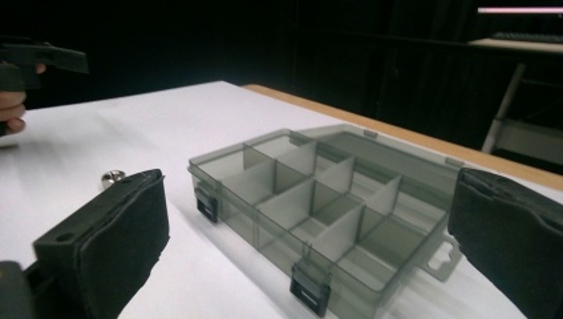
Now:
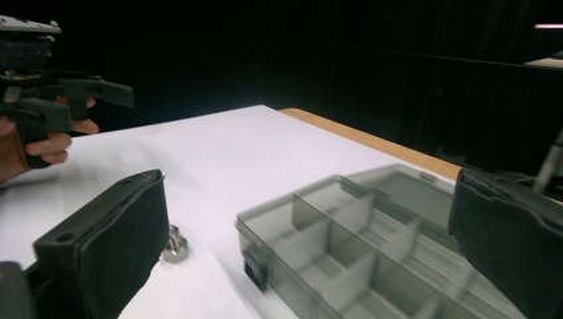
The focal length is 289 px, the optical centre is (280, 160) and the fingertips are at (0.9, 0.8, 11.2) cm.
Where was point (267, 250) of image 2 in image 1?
[215, 183]
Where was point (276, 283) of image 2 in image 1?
[227, 216]
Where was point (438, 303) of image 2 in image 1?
[358, 211]
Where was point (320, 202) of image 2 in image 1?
[269, 151]
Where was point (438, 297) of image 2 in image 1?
[358, 206]
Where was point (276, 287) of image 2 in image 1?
[226, 219]
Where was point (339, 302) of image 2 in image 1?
[280, 219]
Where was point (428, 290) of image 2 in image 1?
[351, 204]
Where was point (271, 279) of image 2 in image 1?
[221, 212]
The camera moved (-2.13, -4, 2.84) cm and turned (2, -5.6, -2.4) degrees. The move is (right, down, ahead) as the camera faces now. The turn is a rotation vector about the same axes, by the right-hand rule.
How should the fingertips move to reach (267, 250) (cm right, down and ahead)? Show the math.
Same point in image 1: (215, 183)
Lens distortion: small
With the camera's turn undone = (215, 183) rotated by (-2, 5.6, 2.4) degrees = (243, 191)
Parallax in y = 191 - 250 = -59 px
Pixels from centre = 191 - 160 = 31 px
Depth = (focal length * move down - pixels from centre * move ahead) / parallax = (289 * (-4) - 31 * 2.84) / (-59) = (-1156 - 88.04) / (-59) = -1244.04 / (-59) = 21.1 cm
Right of the camera = (x - centre x) * depth / focal length = (267 - 280) * 21.1 / 289 = -0.9 cm
Down from the camera = (y - centre y) * depth / focal length = (250 - 160) * 21.1 / 289 = 6.6 cm
From the fingertips = (right, down, depth) - fingertips = (-0.9, 6.6, 21.1) - (0.9, 0.8, 11.2) = (-1.8, 5.8, 9.9) cm
Between the fingers? no
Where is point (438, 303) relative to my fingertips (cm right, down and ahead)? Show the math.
Same point in image 1: (358, 211)
Lens distortion: small
With the camera's turn undone = (358, 211) rotated by (-2, 5.6, 2.4) degrees = (387, 227)
Parallax in y = 227 - 303 = -76 px
Pixels from centre = 227 - 160 = 67 px
Depth = (focal length * move down - pixels from centre * move ahead) / parallax = (289 * (-4) - 67 * 2.84) / (-76) = (-1156 - 190.28) / (-76) = -1346.28 / (-76) = 17.7 cm
Right of the camera ≈ 9.8 cm
Down from the camera ≈ 8.8 cm
From the fingertips = (right, down, depth) - fingertips = (9.8, 8.8, 17.7) - (0.9, 0.8, 11.2) = (8.9, 8.0, 6.5) cm
Between the fingers? no
